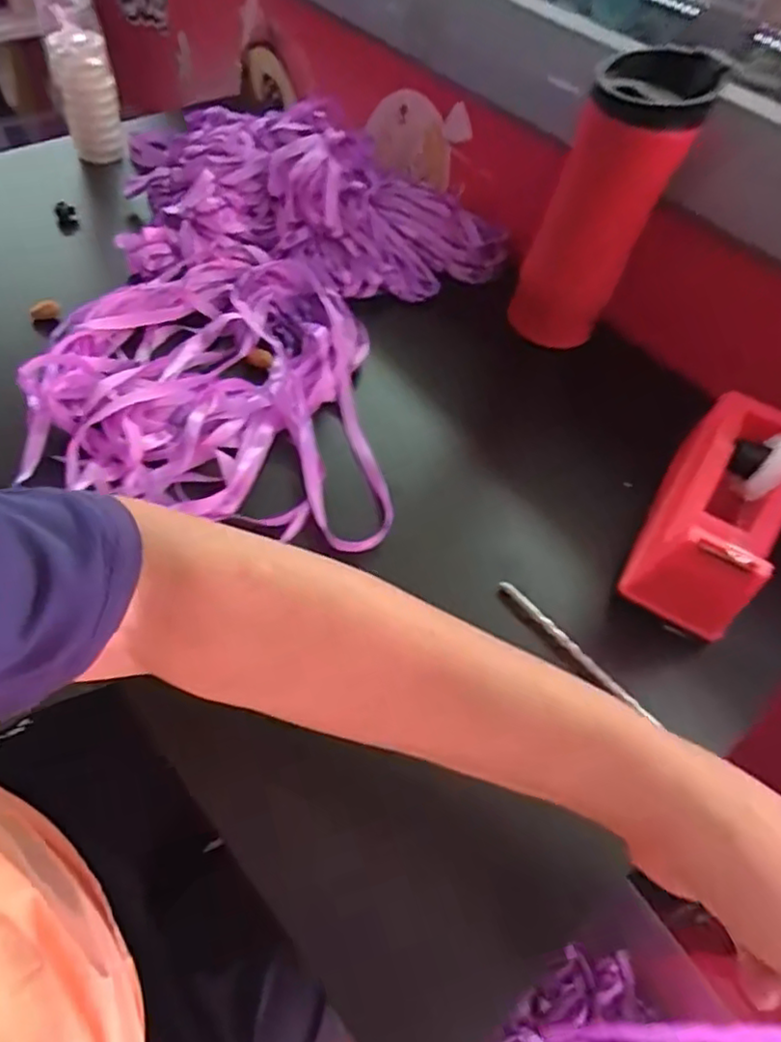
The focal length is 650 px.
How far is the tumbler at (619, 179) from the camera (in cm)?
47.8
